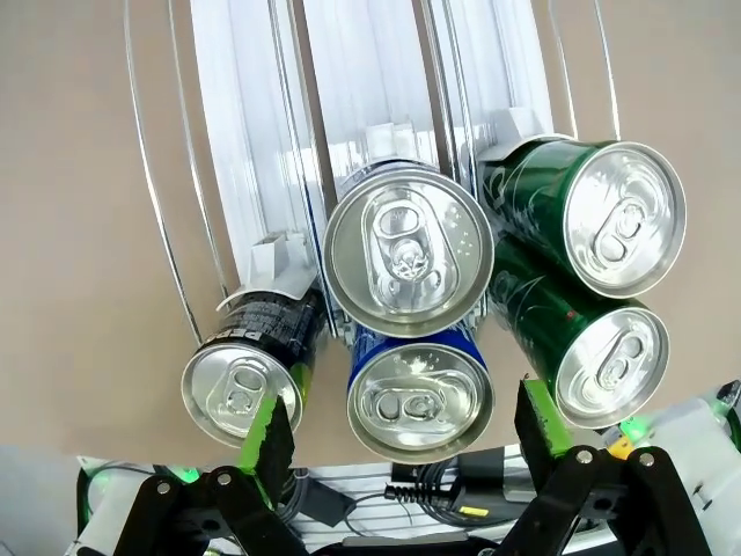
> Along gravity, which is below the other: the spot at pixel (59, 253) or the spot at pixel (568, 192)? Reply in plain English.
The spot at pixel (59, 253) is lower.
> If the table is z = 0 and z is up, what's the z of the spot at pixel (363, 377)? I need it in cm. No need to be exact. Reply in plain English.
It's 14 centimeters up.
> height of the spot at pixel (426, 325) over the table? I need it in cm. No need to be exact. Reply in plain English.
Its height is 14 centimeters.
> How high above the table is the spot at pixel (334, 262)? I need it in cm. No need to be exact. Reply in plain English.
It's 14 centimeters up.
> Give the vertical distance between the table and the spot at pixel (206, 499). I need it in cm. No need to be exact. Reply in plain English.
Its height is 19 centimeters.
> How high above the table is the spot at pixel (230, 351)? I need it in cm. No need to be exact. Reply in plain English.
It's 12 centimeters up.
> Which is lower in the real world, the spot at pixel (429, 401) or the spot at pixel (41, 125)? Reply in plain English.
The spot at pixel (41, 125) is lower.
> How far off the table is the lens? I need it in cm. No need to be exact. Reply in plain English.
It's 26 centimeters up.
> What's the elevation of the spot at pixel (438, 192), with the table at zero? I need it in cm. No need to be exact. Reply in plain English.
It's 14 centimeters up.
